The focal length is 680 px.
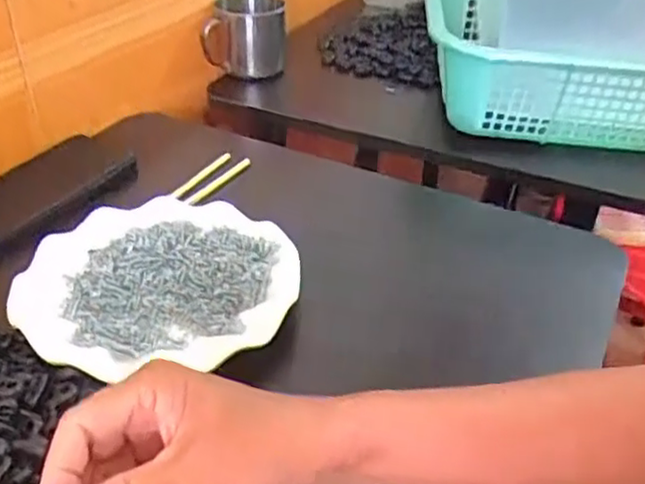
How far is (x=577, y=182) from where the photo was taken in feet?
2.07

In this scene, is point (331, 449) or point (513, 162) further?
point (513, 162)

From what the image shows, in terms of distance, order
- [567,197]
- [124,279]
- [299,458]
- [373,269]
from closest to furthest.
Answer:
[299,458] → [124,279] → [373,269] → [567,197]

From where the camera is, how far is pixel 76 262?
48.3 centimetres

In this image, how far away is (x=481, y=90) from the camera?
2.142ft

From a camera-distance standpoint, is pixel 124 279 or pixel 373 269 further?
pixel 373 269

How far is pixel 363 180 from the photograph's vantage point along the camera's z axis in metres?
0.60

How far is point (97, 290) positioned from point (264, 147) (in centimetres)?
25.4

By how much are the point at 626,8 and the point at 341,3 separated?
1.284 ft

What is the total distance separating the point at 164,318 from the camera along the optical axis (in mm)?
445

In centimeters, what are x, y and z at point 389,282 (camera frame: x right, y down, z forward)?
(5.3, 3.2, 54.1)

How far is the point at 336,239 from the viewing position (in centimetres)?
56.6

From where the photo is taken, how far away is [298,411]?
0.29 metres

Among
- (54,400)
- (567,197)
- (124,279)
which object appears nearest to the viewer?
(54,400)

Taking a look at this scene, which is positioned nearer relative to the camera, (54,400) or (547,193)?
(54,400)

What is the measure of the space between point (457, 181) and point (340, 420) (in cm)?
40.1

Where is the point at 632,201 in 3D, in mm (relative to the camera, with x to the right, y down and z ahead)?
(276, -36, 616)

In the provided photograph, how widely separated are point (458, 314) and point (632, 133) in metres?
0.27

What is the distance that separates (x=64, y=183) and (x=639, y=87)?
541mm

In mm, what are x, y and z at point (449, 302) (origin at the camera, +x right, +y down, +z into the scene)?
(101, 48, 543)

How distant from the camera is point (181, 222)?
520mm

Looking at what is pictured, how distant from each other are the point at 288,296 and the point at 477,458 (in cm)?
17.9

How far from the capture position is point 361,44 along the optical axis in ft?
2.88
